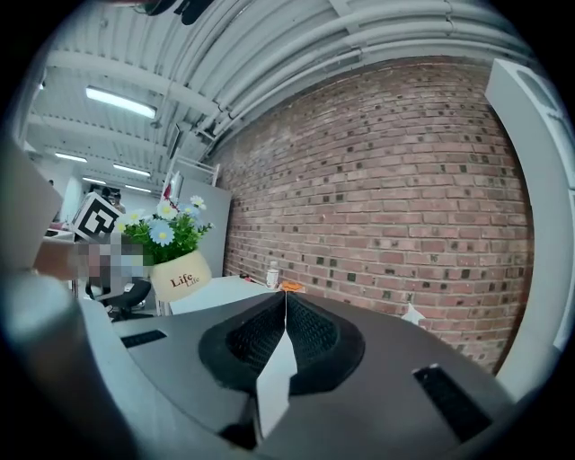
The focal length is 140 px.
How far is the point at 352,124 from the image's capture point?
67.4 centimetres

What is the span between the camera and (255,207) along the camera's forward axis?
113.5 centimetres

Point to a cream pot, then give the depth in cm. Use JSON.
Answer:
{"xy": [180, 279], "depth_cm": 18.8}

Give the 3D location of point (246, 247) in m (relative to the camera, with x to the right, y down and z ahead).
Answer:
(-0.354, 0.168, 1.146)

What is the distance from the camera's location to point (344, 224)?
2.200 ft

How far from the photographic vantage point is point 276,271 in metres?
0.821

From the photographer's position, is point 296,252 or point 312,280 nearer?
point 312,280

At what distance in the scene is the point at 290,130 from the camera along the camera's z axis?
0.990 metres

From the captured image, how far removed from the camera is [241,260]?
117.6 centimetres

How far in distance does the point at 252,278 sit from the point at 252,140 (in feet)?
4.685

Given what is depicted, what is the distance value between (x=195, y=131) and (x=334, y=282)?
105.48 inches

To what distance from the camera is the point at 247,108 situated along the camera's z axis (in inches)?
46.33

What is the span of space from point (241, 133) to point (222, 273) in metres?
1.791

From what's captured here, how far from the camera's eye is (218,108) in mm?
1172

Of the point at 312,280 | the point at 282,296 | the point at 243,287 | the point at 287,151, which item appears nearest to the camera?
the point at 282,296

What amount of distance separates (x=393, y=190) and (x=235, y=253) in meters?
1.289

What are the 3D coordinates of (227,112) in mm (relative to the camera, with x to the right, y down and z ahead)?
(-728, -1412, 1286)

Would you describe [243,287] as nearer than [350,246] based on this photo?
No
